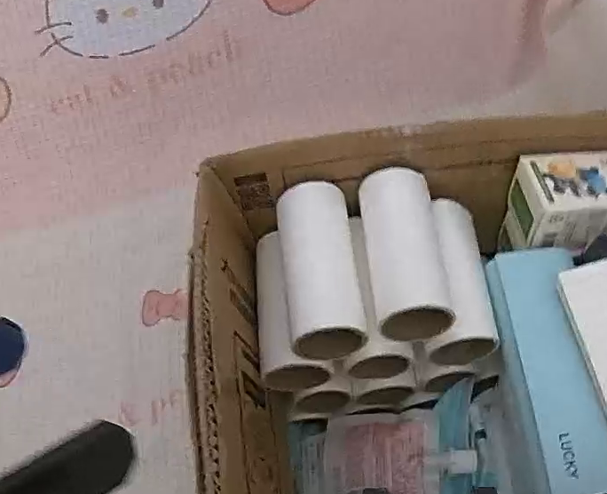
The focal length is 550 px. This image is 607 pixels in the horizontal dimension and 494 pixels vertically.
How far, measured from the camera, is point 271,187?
35.9 cm

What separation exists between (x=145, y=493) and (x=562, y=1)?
0.580 metres

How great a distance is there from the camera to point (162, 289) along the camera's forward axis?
547mm

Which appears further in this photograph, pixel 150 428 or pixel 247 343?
pixel 150 428

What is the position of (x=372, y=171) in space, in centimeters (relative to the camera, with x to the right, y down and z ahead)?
(4.3, -4.9, 35.2)

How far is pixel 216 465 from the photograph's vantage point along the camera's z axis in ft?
0.782

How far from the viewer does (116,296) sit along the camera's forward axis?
1.773 ft

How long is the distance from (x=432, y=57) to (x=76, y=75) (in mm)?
391

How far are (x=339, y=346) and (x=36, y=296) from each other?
38.4 centimetres

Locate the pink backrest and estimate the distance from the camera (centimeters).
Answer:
[129,1], 51.3 centimeters

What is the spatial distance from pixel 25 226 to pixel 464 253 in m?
0.501

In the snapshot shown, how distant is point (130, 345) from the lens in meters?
0.513

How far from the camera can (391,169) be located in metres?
0.345

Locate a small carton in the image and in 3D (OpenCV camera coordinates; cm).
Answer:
(576, 195), at (16.8, -3.8, 31.2)

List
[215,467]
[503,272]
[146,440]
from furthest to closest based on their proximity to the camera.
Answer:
[146,440]
[503,272]
[215,467]

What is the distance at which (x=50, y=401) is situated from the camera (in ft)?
1.568

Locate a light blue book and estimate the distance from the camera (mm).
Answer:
(547, 375), 280 mm

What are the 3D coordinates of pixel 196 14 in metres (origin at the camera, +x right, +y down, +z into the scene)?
(-0.119, -0.243, 0.526)

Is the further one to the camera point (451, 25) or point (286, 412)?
point (451, 25)

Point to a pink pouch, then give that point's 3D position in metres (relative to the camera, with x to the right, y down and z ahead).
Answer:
(387, 464), at (0.052, 0.138, 0.326)

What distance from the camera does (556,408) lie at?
0.883 ft
